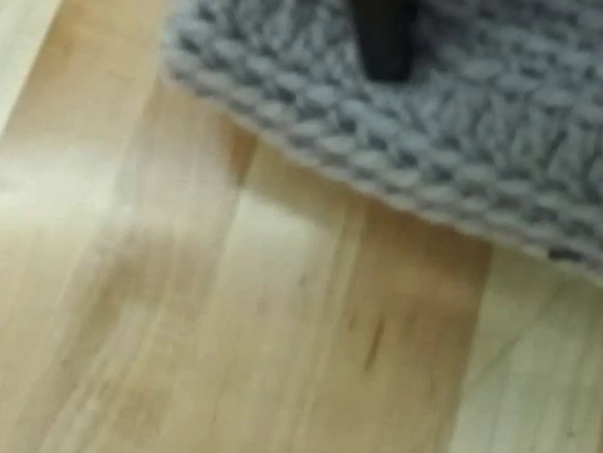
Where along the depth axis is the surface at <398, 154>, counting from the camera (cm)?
Around 15.0cm.
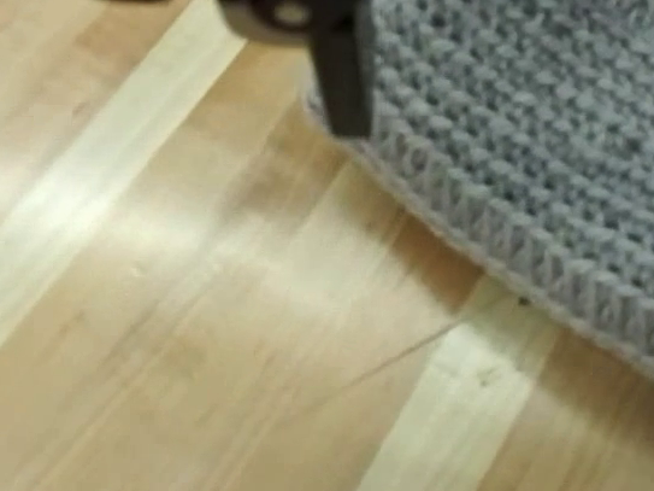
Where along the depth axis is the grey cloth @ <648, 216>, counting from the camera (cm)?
Around 16.8cm.
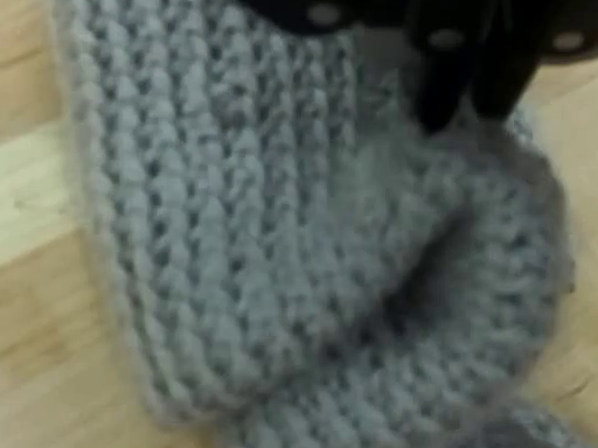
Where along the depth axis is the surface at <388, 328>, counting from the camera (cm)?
Around 15.6cm.
